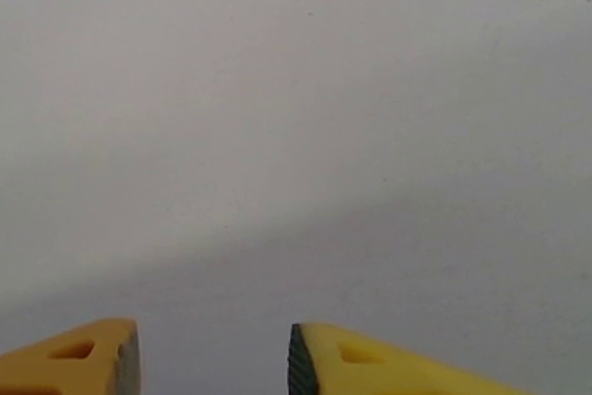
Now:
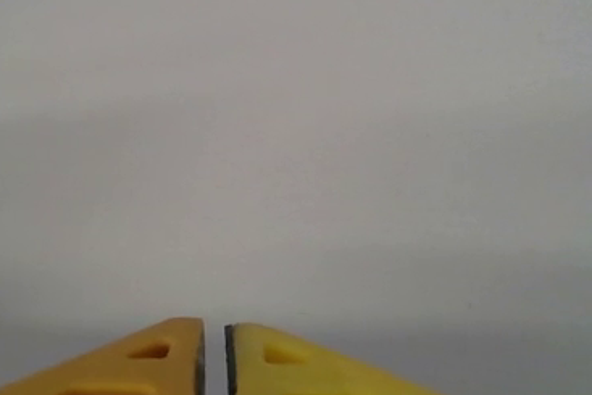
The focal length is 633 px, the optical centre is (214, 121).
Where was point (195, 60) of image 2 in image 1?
out of view
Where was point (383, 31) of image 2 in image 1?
out of view
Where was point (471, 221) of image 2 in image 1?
[379, 105]
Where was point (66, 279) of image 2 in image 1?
[2, 258]
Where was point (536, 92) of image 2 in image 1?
out of view
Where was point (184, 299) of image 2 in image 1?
[124, 248]
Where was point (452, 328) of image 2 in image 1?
[382, 214]
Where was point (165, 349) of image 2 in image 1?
on the gripper
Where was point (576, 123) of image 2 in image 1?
out of view
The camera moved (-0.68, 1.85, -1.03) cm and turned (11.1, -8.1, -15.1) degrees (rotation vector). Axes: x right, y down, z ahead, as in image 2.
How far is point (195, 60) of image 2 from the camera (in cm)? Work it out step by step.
Match in image 1: out of view, so can't triangulate
Depth by eye ≈ 32.2 cm
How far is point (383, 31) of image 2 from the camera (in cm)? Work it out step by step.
Match in image 1: out of view, so can't triangulate
Depth by eye ≈ 27.6 cm
